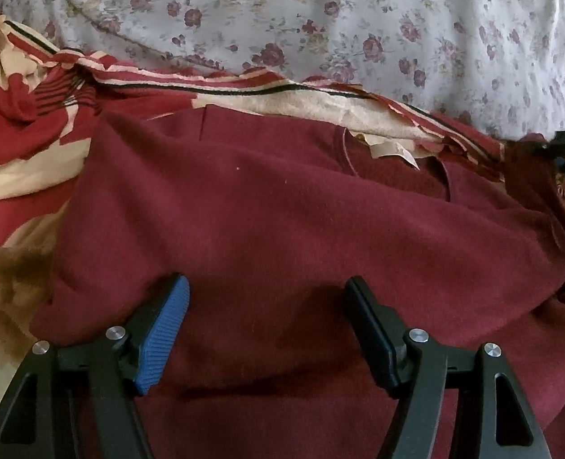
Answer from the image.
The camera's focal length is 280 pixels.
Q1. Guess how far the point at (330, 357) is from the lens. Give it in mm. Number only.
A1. 106

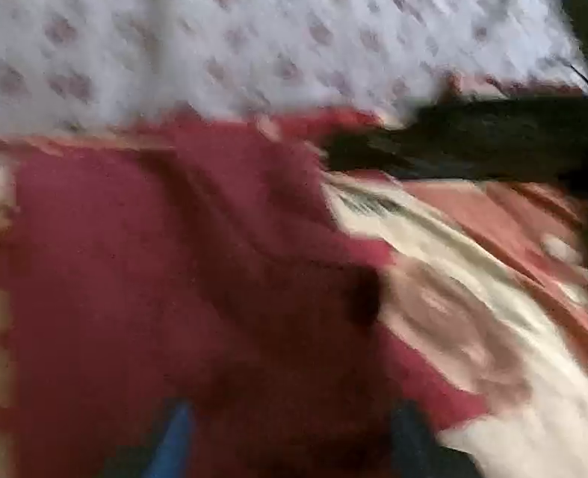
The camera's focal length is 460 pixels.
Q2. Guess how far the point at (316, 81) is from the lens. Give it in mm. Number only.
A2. 459

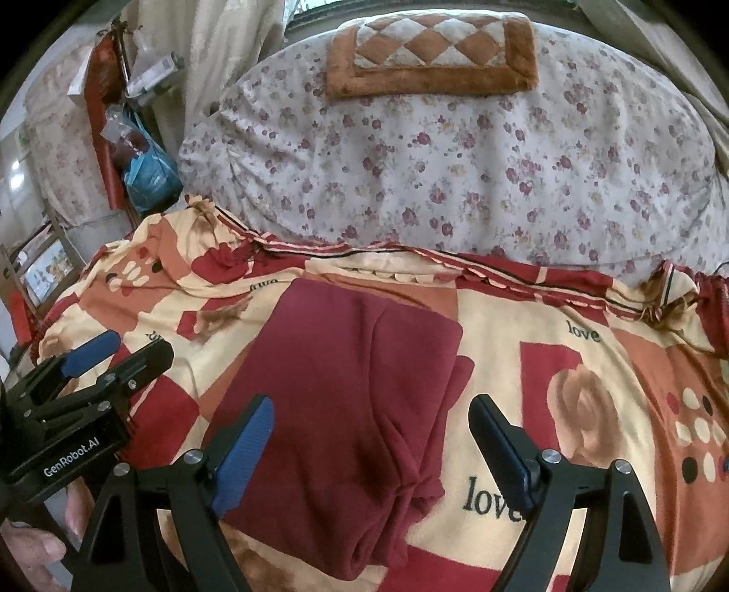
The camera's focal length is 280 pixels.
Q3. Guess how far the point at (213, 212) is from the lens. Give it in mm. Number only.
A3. 561

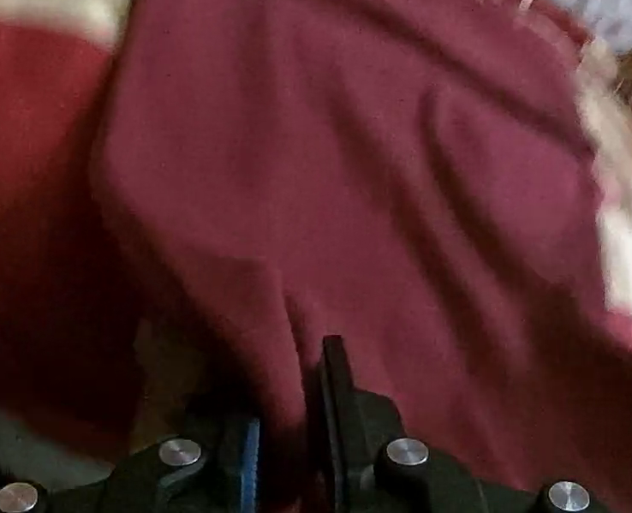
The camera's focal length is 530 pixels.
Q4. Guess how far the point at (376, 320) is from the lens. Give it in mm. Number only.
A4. 224

